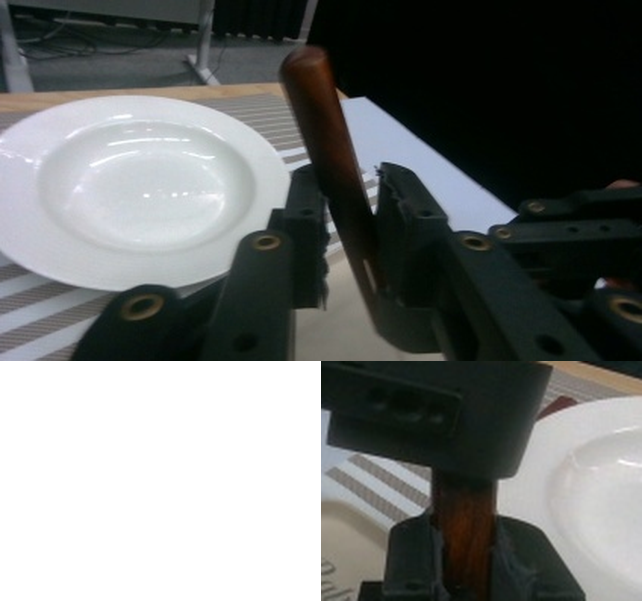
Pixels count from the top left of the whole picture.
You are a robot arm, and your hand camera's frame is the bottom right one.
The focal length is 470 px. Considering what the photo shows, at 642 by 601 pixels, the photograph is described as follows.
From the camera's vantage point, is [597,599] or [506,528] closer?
[506,528]

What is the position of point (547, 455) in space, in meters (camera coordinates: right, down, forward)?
(0.041, -0.016, 0.318)

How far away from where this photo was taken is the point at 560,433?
334 mm

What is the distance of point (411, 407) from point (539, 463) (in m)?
0.241

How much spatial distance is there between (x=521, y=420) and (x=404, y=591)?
0.040 metres

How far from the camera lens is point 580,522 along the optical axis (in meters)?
0.298

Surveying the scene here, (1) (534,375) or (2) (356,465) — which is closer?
(1) (534,375)

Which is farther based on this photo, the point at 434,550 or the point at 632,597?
the point at 632,597

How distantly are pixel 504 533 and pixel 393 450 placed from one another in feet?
0.086

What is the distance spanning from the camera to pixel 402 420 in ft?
0.249

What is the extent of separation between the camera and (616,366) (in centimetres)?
165.3

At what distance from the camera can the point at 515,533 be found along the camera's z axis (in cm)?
9.1

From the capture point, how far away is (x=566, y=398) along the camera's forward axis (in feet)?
1.367

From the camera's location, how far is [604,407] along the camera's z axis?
353 mm

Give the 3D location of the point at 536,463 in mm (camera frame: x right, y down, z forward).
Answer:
(34, -10, 310)

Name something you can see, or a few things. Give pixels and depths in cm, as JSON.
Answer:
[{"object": "handle", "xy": [463, 558], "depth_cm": 8.9}]

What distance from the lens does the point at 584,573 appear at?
0.241 m

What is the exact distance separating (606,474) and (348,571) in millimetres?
182
